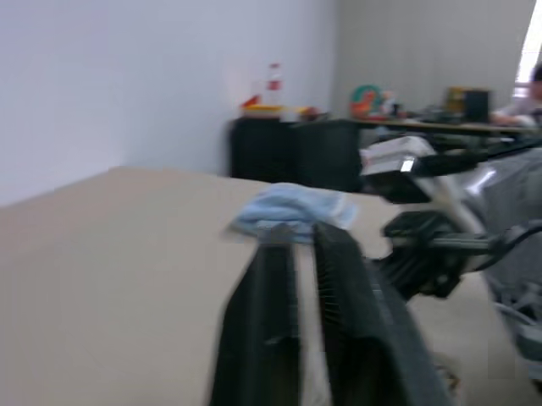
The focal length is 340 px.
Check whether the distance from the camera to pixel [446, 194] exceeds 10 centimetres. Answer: yes
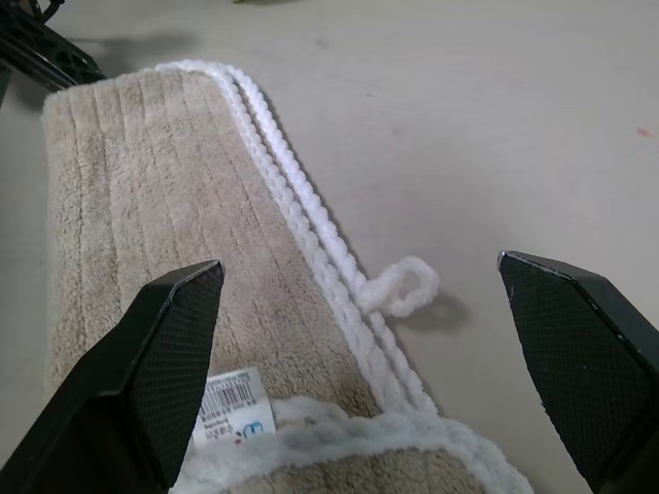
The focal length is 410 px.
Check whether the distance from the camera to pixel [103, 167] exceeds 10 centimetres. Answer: yes
